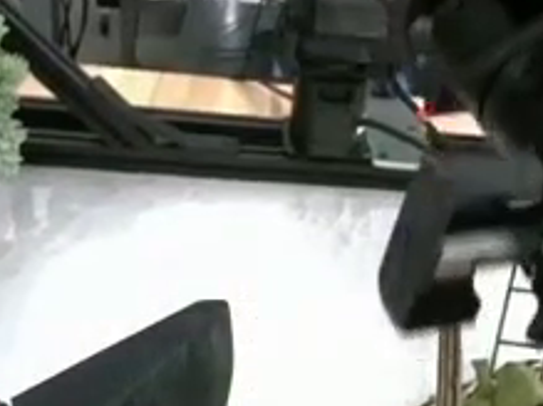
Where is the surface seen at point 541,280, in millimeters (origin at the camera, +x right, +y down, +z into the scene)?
(76, 22, 219)

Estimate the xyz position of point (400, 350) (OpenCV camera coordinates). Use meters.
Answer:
(0.074, 0.084, 0.457)

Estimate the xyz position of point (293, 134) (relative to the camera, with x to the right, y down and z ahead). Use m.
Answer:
(0.019, -0.051, 0.611)

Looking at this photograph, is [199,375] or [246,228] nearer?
[199,375]

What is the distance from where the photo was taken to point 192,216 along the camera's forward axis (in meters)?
0.563

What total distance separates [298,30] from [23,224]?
212 millimetres

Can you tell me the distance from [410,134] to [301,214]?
0.116m

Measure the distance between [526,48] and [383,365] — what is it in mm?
232

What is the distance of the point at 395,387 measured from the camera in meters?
0.431

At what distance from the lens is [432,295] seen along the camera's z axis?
8.44 inches

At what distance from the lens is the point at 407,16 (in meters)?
0.324

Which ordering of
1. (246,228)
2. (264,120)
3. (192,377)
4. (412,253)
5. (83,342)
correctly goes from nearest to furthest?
(192,377) → (412,253) → (83,342) → (246,228) → (264,120)

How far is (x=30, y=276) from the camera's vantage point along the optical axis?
49.8 cm

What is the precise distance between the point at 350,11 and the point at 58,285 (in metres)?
0.243

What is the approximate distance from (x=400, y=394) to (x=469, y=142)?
0.284 meters

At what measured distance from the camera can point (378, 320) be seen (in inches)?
18.85

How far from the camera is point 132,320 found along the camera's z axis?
0.469 meters

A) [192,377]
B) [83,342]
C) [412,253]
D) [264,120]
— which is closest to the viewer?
[192,377]

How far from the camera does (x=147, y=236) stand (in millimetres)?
540

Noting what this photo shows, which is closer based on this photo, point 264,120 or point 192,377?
point 192,377

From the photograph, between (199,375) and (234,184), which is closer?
(199,375)

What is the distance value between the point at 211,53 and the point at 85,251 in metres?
1.838

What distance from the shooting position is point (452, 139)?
64.3cm
